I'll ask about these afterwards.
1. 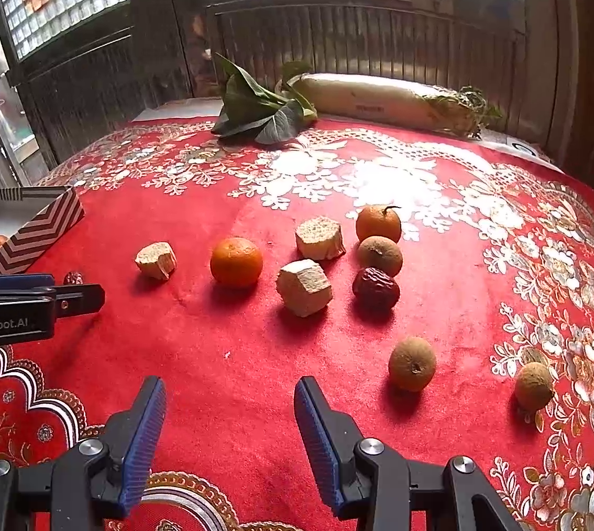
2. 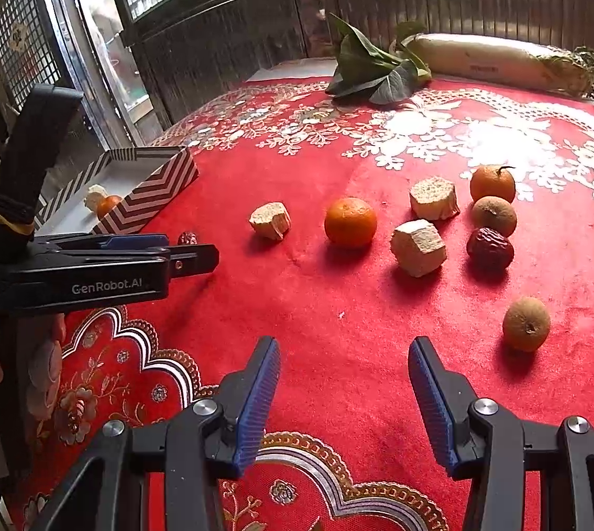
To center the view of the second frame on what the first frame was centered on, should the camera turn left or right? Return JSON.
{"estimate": "right"}
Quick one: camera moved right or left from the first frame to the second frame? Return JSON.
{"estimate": "left"}
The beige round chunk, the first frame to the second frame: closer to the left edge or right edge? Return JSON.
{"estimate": "right edge"}
